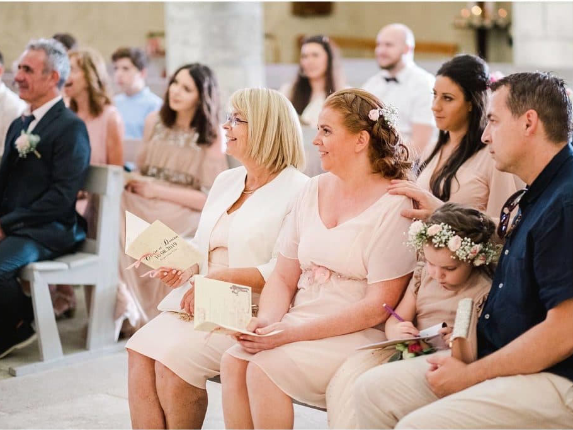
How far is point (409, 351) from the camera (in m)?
2.662
